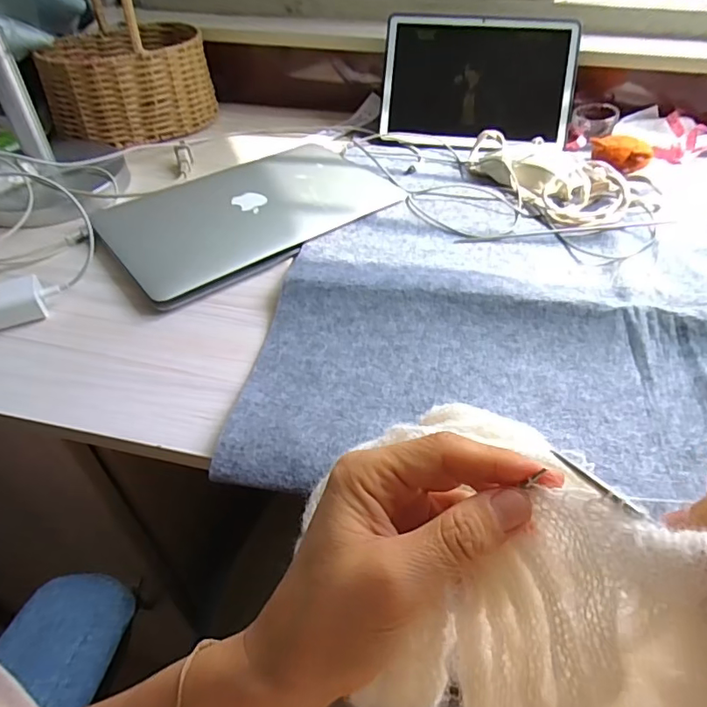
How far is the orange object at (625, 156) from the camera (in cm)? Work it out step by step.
Edge pixels: (593, 138), (647, 165)
Actual span ~ 7.0 cm
Span in the image = sqrt((647 - 593)**2 + (165 - 138)**2) = 60 px
Focal length ~ 520 px
Depth = focal length * actual span / span in the image = 520 * 7.0 / 60 = 60.7 cm
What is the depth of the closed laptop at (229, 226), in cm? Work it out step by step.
Edge pixels: (121, 266), (382, 176)
Actual span ~ 30.0 cm
Span in the image = sqrt((382 - 121)**2 + (266 - 176)**2) = 276 px
Depth = focal length * actual span / span in the image = 520 * 30.0 / 276 = 56.5 cm
